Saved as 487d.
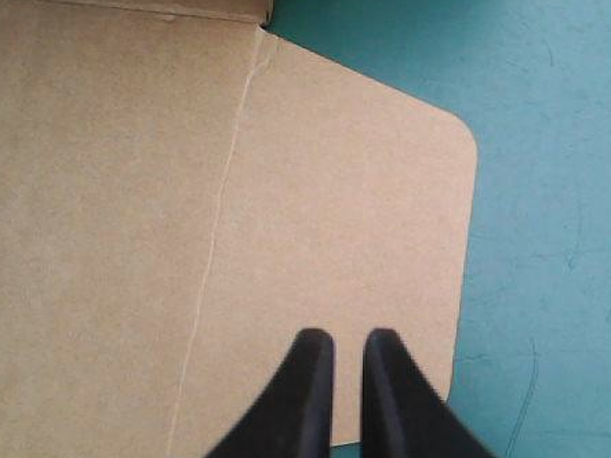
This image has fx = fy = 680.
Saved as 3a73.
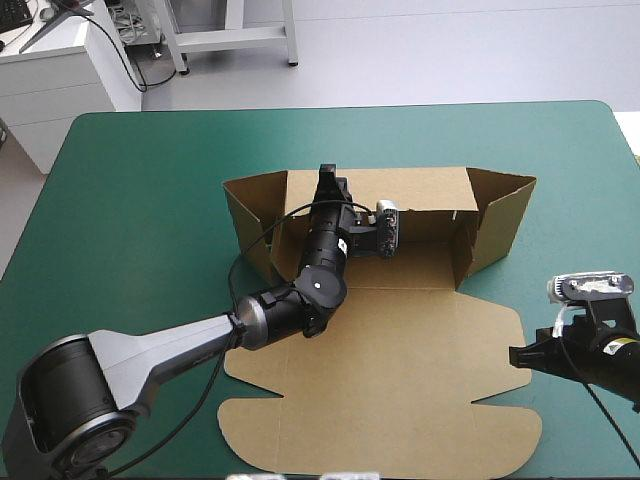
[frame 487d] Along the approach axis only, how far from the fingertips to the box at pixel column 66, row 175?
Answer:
The box at pixel column 66, row 175 is 16.6 cm ahead.
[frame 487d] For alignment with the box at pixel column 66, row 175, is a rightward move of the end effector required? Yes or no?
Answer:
No.
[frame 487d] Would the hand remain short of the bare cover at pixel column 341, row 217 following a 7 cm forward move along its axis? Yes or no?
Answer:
Yes.
